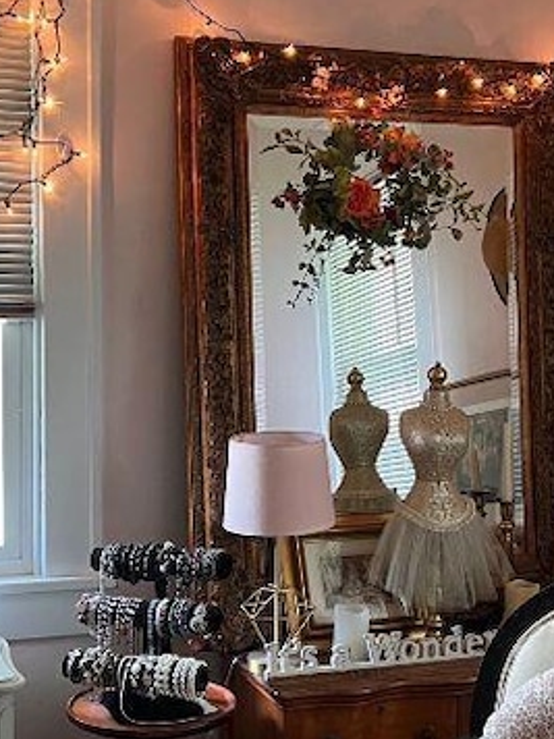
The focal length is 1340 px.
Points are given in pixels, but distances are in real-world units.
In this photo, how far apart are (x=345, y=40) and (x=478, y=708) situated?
1.62 metres

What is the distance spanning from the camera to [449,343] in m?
3.29

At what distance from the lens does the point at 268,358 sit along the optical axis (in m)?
3.15

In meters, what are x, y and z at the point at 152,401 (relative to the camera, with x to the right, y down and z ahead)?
(-0.29, 0.08, 3.16)

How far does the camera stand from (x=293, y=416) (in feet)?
10.4

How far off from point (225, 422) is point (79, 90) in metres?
0.82

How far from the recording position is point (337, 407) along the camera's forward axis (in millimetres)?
3181

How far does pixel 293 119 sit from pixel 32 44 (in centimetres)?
62

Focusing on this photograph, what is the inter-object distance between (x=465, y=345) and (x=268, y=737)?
1.07 m

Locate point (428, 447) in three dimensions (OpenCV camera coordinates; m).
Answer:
(0.35, 0.18, 3.13)

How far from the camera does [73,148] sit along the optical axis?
9.99 feet

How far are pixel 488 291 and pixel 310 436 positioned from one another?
28.8 inches

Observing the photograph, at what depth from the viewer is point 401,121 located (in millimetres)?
3280

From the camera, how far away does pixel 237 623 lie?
3.11 meters

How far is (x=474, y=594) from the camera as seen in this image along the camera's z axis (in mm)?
3171

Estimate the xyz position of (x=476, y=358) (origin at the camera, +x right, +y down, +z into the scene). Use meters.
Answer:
(0.50, -0.03, 3.33)

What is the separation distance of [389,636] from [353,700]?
0.95ft

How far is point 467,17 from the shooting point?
3380 millimetres
